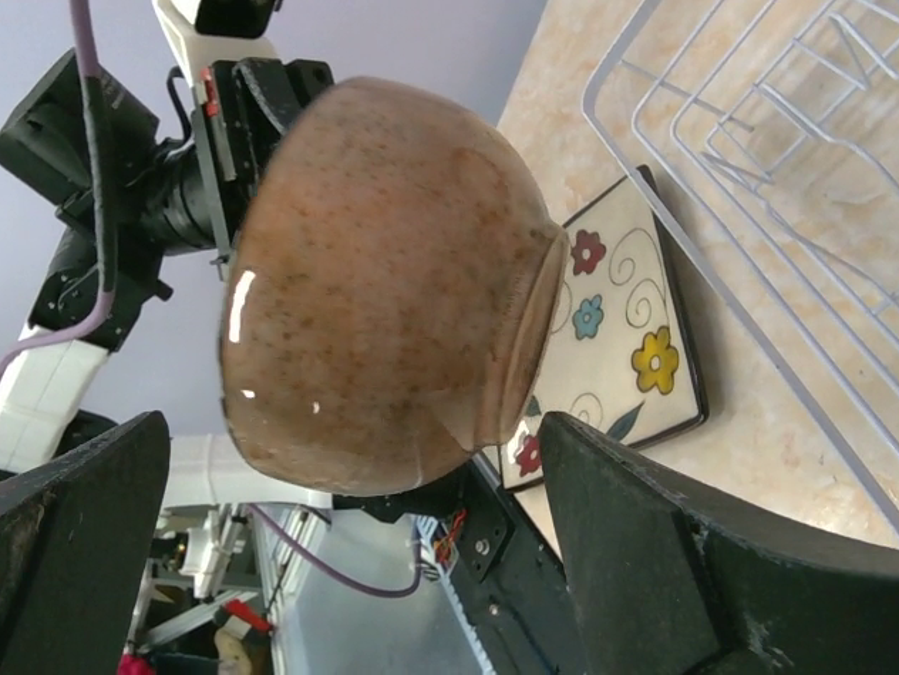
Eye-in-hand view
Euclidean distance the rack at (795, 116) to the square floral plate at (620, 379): 20.1 cm
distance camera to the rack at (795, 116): 38.0 cm
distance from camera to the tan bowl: 14.0 cm
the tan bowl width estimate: 8.1 cm
